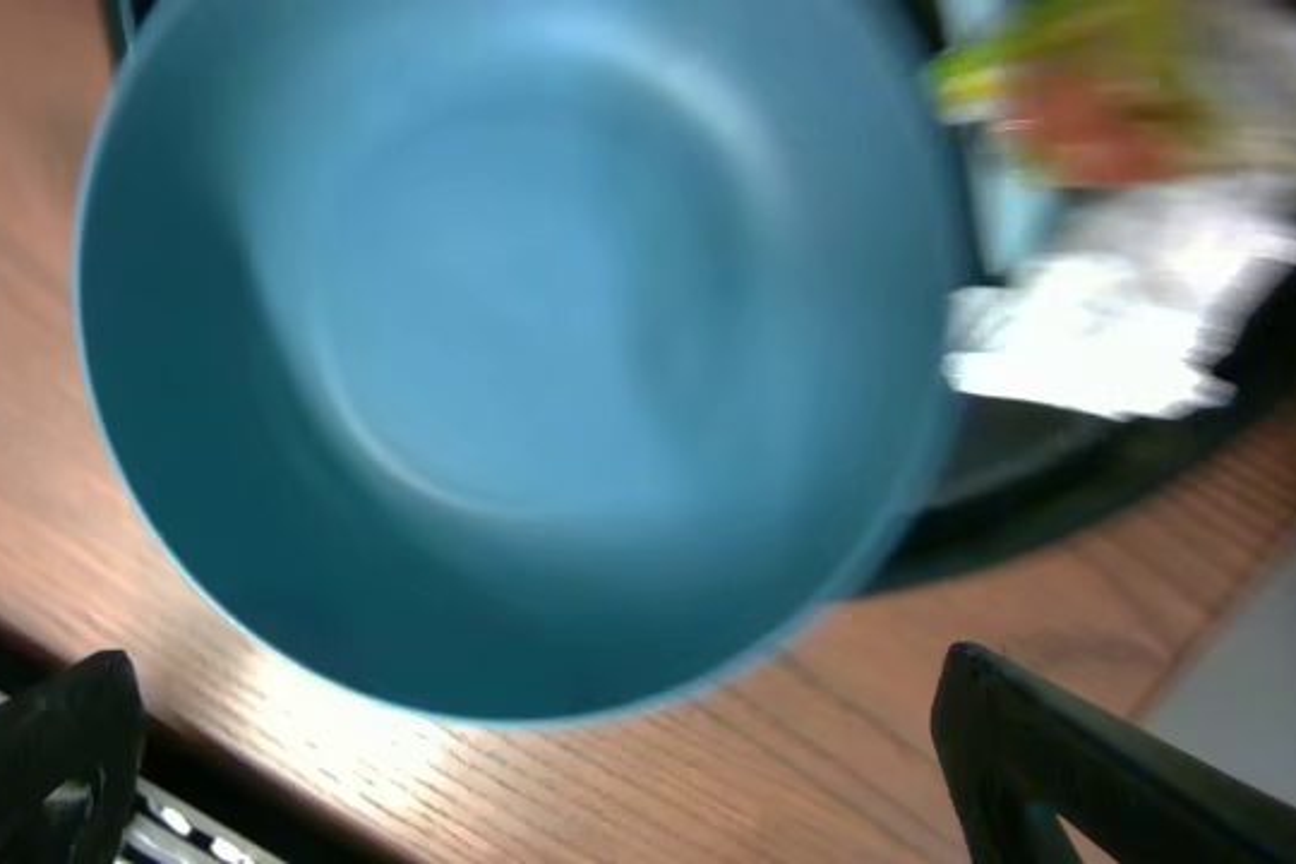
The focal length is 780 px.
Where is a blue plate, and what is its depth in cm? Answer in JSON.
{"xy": [522, 265], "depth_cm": 22.5}
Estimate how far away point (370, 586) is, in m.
0.216
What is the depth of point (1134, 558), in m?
0.230
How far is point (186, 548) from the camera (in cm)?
19.0
